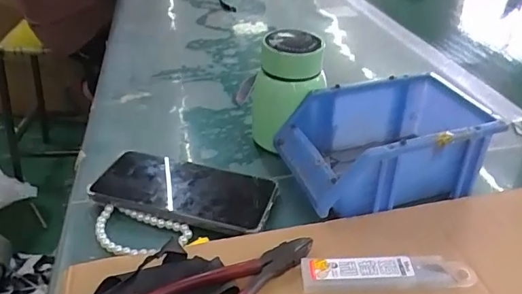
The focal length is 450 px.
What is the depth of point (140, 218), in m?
0.371
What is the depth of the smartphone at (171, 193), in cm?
41.4
